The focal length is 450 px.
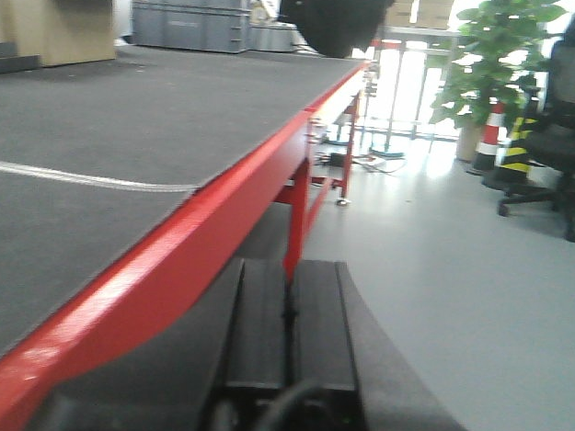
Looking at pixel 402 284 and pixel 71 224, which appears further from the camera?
pixel 402 284

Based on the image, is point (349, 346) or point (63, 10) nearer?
point (349, 346)

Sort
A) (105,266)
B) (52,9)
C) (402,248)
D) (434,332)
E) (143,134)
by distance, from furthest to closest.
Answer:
(402,248) → (434,332) → (52,9) → (143,134) → (105,266)

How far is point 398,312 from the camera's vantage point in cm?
166.4

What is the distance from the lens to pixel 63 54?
1.38 m

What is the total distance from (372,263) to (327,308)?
193.5 cm

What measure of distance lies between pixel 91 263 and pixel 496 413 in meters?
1.25

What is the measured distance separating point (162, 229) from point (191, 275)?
9.2 cm

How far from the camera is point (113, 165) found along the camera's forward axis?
25.24 inches

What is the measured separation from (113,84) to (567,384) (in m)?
1.60

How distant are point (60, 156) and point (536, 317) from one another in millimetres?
1686

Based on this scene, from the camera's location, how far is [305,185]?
1177 mm

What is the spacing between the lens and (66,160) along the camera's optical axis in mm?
649

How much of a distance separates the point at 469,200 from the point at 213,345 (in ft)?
9.56

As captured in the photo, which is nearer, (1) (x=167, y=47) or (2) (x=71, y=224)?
(2) (x=71, y=224)

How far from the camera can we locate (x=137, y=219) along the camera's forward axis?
0.49 m

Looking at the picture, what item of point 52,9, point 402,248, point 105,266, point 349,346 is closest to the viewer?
point 349,346

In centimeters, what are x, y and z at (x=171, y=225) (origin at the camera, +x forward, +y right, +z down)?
(46.7, -11.9, 1.0)

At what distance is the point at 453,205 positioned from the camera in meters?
2.68

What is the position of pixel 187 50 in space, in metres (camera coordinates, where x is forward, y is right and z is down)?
(2.497, -0.561, -0.933)

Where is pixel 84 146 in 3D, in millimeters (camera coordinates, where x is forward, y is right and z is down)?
(716, -324, -111)

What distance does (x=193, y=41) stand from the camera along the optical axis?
2475 millimetres

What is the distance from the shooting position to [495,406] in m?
1.29
